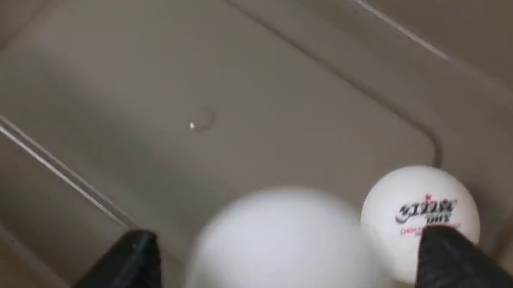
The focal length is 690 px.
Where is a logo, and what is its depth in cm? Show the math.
Location: (436, 211)
Opposite edges: (399, 208), (453, 210)
Apparent size = √((453 − 399)² + (210 − 208)²) = 54 px
True size ≈ 1.7 cm
Distance = focal length × true size ÷ apparent size = 690 × 1.7 ÷ 54 = 21.7 cm
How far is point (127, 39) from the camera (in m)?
0.291
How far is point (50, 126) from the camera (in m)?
0.275
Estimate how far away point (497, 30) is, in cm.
27.2
